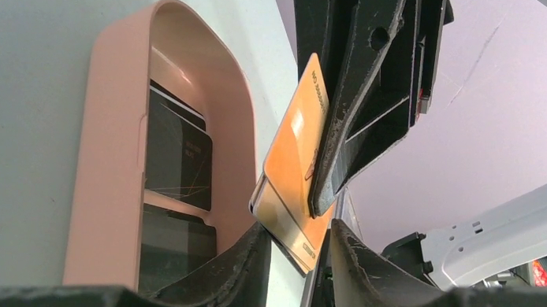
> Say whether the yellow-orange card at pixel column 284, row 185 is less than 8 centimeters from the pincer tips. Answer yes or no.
yes
